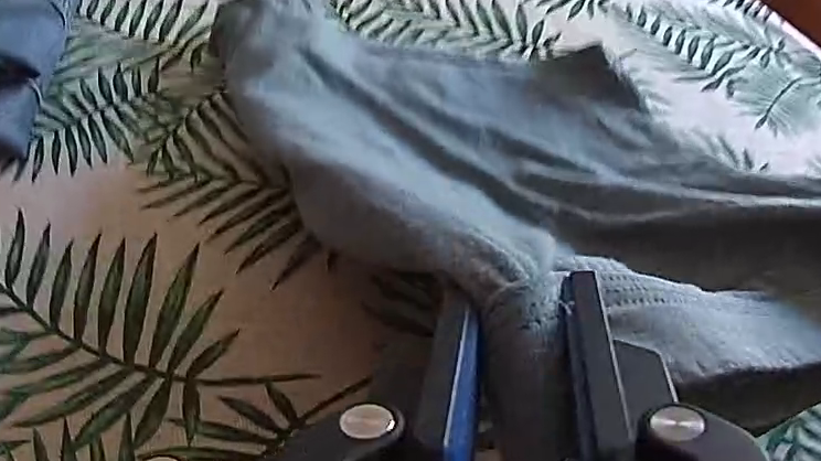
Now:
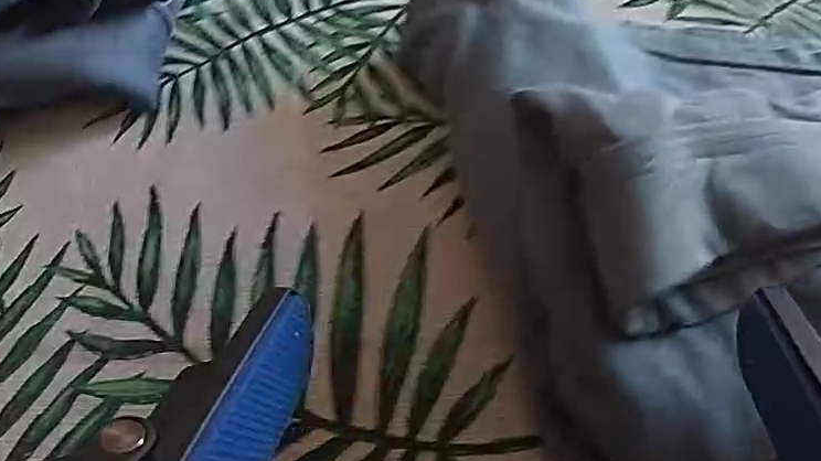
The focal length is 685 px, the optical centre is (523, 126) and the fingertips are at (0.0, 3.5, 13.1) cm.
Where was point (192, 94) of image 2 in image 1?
[51, 149]
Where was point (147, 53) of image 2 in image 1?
[21, 118]
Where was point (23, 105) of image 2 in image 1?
out of view
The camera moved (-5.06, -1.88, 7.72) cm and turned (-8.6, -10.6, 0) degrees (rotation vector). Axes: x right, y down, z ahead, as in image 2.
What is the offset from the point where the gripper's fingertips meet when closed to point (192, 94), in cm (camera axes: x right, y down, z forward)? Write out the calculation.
Same point in image 1: (51, 149)
Lens distortion: too large to triangulate
Depth ~ 20.1 cm
Right of the camera ~ -10.6 cm
Down from the camera ~ -1.0 cm
From the fingertips = (right, down, depth) - fingertips = (-10.6, -1.0, 20.1) - (0.0, 3.5, 13.1) = (-10.6, -4.5, 7.0) cm
Between the fingers? no
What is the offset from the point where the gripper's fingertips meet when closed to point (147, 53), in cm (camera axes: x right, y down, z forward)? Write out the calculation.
Same point in image 1: (21, 118)
Lens distortion: too large to triangulate
Depth ~ 19.1 cm
Right of the camera ~ -11.8 cm
Down from the camera ~ -2.3 cm
From the fingertips = (right, down, depth) - fingertips = (-11.8, -2.3, 19.1) - (0.0, 3.5, 13.1) = (-11.8, -5.8, 6.0) cm
Between the fingers? no
